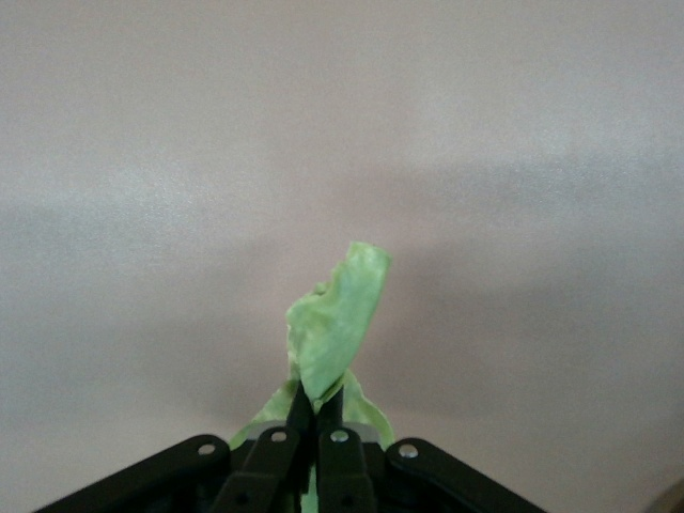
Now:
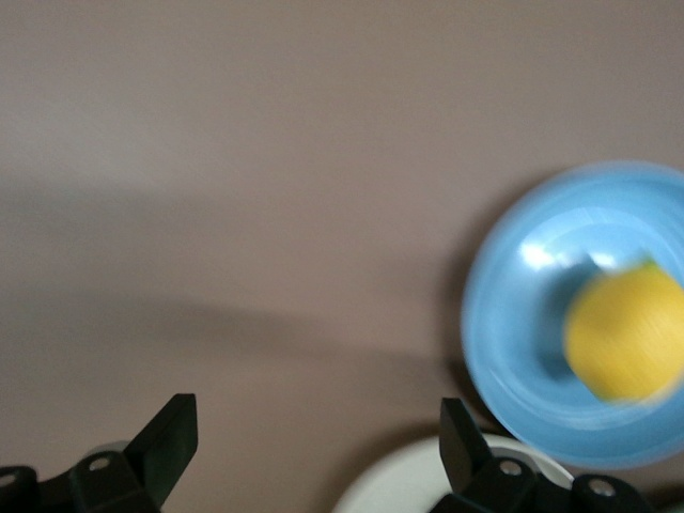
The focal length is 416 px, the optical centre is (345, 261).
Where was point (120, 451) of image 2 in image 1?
on the gripper
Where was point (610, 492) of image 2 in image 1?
on the gripper
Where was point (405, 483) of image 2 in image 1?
out of view
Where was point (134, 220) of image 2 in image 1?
[393, 346]
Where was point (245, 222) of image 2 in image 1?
[500, 321]
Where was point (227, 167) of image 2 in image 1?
[473, 274]
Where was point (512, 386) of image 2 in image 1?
out of view
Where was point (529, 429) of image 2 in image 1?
out of view
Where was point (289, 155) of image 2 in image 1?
[531, 247]
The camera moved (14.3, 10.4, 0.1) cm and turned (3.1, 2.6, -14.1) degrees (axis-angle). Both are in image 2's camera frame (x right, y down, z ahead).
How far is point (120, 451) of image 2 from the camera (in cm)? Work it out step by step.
In image 1: it moves with the camera, so can't triangulate
Estimated depth: about 11.5 cm
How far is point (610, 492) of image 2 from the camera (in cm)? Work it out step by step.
In image 1: it moves with the camera, so can't triangulate
Estimated depth: about 9.3 cm
